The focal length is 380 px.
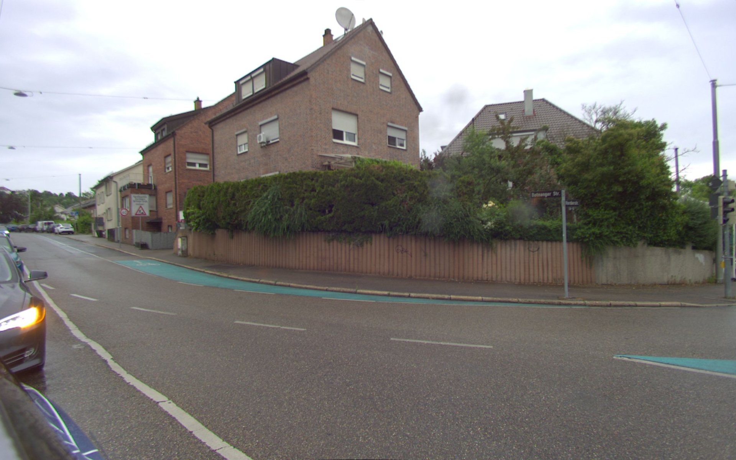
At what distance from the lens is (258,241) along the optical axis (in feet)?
56.2

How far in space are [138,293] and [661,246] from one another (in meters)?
18.8

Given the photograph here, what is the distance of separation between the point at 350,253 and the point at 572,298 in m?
7.86

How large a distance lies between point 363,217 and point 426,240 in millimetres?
2542

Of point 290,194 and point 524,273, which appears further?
point 290,194

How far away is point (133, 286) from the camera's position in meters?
12.0

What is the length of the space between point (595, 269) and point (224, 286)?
13395 millimetres

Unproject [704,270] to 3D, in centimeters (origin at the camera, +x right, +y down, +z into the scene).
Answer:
(1474, 176, 1646)

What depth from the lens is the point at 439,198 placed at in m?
14.0

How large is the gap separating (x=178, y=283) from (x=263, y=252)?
4.32m

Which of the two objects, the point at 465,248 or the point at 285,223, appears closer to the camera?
the point at 465,248

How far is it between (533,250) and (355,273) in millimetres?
6718

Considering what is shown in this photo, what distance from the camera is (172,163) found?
3009 cm

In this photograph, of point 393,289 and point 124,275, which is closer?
point 393,289

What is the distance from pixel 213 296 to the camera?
10.3m

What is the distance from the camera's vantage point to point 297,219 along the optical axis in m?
15.4

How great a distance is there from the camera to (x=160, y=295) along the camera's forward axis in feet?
33.4

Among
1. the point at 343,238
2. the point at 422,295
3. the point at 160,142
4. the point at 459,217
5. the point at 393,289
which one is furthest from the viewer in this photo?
the point at 160,142

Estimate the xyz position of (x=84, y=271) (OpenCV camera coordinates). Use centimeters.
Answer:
(-1159, 174, 1594)

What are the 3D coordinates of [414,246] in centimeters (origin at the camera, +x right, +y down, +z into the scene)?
(198, 67, 1451)

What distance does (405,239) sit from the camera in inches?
574

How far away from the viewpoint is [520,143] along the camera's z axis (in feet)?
90.7

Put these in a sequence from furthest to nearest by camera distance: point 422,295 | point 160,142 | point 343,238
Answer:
point 160,142
point 343,238
point 422,295
